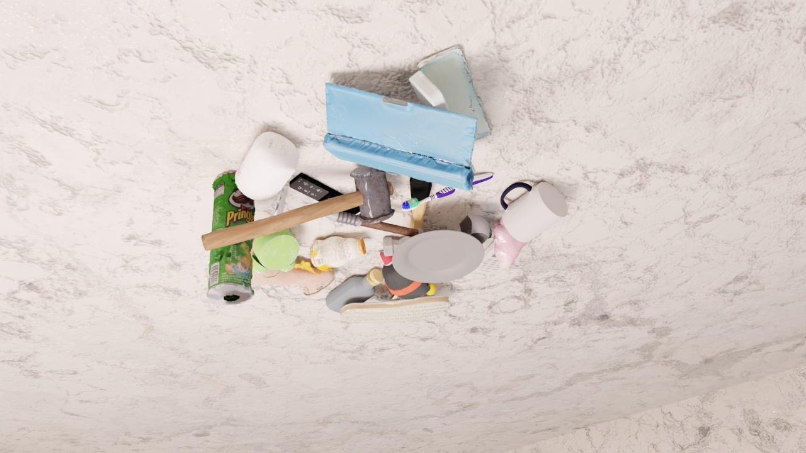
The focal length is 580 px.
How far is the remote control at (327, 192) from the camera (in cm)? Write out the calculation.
Edges: (292, 178), (359, 211)
True span across the view ~ 13.6 cm
Span in pixels = sqrt((359 - 292)**2 + (211 - 178)**2) = 75 px
Depth = focal length * true span / span in pixels = 580 * 13.6 / 75 = 105.2 cm
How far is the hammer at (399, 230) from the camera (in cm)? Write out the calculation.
Edges: (328, 215), (490, 230)
True span across the view ~ 30.4 cm
Span in pixels = sqrt((490 - 328)**2 + (230 - 215)**2) = 163 px
Depth = focal length * true span / span in pixels = 580 * 30.4 / 163 = 108.2 cm
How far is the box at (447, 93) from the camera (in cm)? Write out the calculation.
Edges: (442, 49), (475, 138)
True span across the view ~ 14.5 cm
Span in pixels = sqrt((475 - 442)**2 + (138 - 49)**2) = 95 px
Depth = focal length * true span / span in pixels = 580 * 14.5 / 95 = 88.5 cm
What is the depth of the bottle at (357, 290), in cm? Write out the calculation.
Edges: (325, 302), (383, 278)
True span across the view ~ 14.3 cm
Span in pixels = sqrt((383 - 325)**2 + (302 - 278)**2) = 63 px
Depth = focal length * true span / span in pixels = 580 * 14.3 / 63 = 131.7 cm
